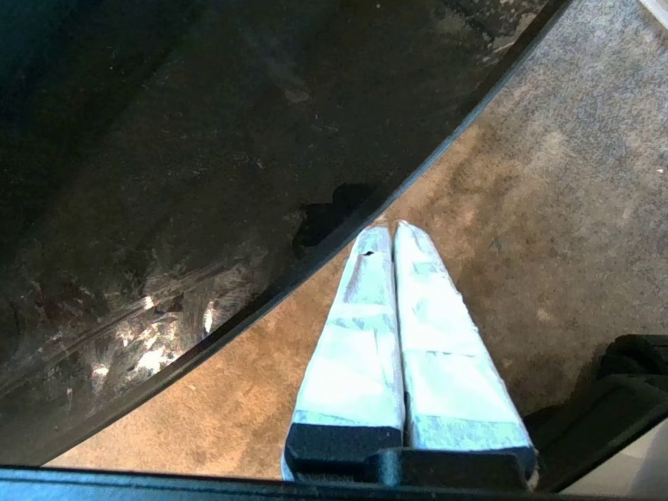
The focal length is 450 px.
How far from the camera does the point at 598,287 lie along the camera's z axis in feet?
1.788

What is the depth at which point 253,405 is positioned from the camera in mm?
571

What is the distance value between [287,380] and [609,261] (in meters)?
0.427

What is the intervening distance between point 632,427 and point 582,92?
1.306 feet

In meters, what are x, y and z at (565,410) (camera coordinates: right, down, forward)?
(0.202, 0.140, 0.383)

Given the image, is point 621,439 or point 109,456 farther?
point 109,456

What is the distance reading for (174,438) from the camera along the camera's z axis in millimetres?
578

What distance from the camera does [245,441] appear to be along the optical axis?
1.884ft

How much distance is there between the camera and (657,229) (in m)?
0.538

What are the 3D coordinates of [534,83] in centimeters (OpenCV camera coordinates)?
(24.1, -20.1, 53.5)

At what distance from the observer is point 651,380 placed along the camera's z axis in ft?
1.203

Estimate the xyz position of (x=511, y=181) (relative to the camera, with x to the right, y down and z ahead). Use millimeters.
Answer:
(217, -83, 543)

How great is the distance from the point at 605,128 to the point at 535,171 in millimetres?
98

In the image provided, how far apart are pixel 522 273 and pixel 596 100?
0.739 feet

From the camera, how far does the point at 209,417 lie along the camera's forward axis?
0.575 metres

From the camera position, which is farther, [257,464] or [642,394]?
[257,464]

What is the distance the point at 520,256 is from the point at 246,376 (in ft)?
1.221

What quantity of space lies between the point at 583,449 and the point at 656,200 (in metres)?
0.361

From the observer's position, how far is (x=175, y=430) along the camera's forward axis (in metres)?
0.578

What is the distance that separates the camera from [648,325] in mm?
545

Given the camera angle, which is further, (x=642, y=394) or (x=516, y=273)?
(x=516, y=273)
